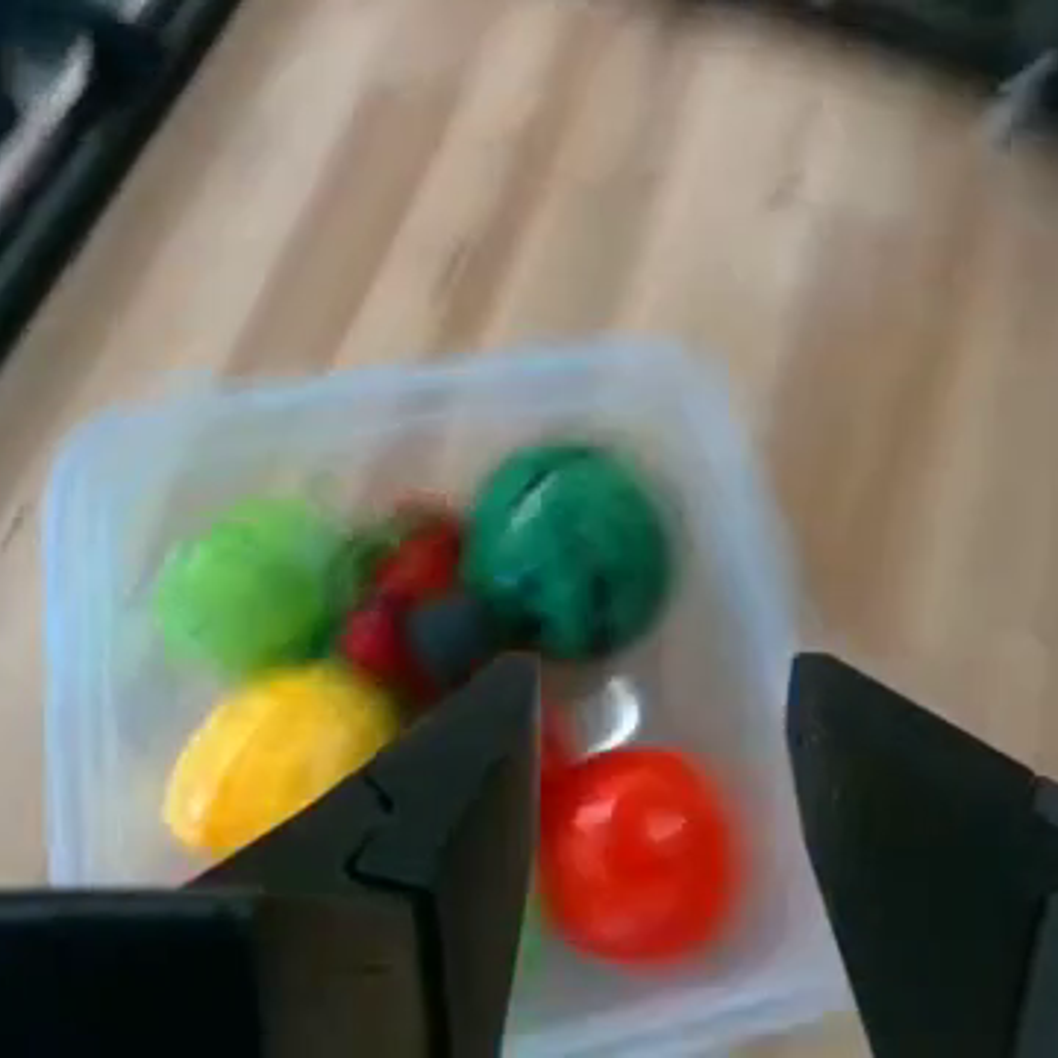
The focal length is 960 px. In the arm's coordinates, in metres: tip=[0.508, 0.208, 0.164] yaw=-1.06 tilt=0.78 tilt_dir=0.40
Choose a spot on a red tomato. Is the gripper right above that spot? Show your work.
Red tomato: pixel (636, 853)
Spot straight below the gripper: (585, 836)
Gap right in the image ≈ 0.011 m
Gap up in the image ≈ -0.004 m
Image right, in the arm's axes = (cos(yaw), sin(yaw)) = (cos(-1.06), sin(-1.06)) = (0.489, -0.872)
Image up, in the arm's axes = (-sin(yaw), cos(yaw)) = (0.872, 0.489)
Move = gap right × image right + gap up × image up = 0.011 × (0.489, -0.872) + (-0.004) × (0.872, 0.489) = (0.002, -0.012) m
New position = tip + move = (0.508, 0.208) + (0.002, -0.012) = (0.510, 0.196) m
Length of the move = √(0.002² + (-0.012)²) = 0.012 m
Lined up (within 0.02 m)? 0.012 < 0.02, so yes
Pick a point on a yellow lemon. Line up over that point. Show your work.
Yellow lemon: pixel (304, 724)
Spot straight below the gripper: (585, 836)
Gap right in the image ≈ -0.069 m
Gap up in the image ≈ 0.025 m
Image right, in the arm's axes = (cos(yaw), sin(yaw)) = (cos(-1.06), sin(-1.06)) = (0.489, -0.872)
Image up, in the arm's axes = (-sin(yaw), cos(yaw)) = (0.872, 0.489)
Move = gap right × image right + gap up × image up = -0.069 × (0.489, -0.872) + 0.025 × (0.872, 0.489) = (-0.012, 0.072) m
New position = tip + move = (0.508, 0.208) + (-0.012, 0.072) = (0.496, 0.280) m
Length of the move = √((-0.012)² + 0.072²) = 0.073 m
Already lined up (within 0.02 m)? 0.073 ≥ 0.02, so no
